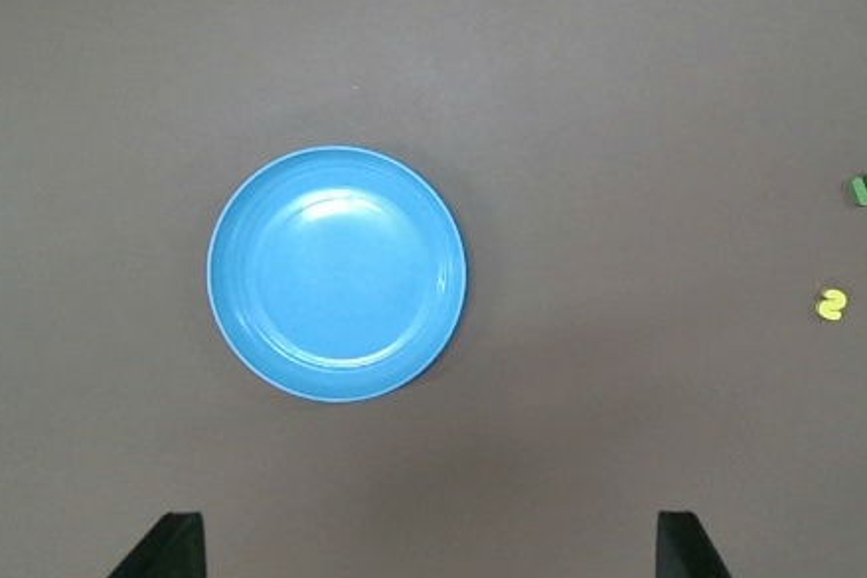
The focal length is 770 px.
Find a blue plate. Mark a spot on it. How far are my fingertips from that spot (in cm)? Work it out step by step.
Where the fingertips would meet: pixel (434, 528), depth ~ 16.4 cm
Blue plate: pixel (338, 269), depth ~ 60.5 cm
Ahead = object depth - fingertip depth = 60.5 - 16.4 = 44.1 cm
Right of the fingertips ~ -10.3 cm
Down from the fingertips ~ -3.9 cm
Total distance = sqrt(ahead**2 + right**2 + down**2) = sqrt(44.1**2 + (-10.3)**2 + (-3.9)**2) = 45.5 cm
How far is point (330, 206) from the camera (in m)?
0.602
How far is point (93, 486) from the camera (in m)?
0.617
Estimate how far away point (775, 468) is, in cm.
63.3
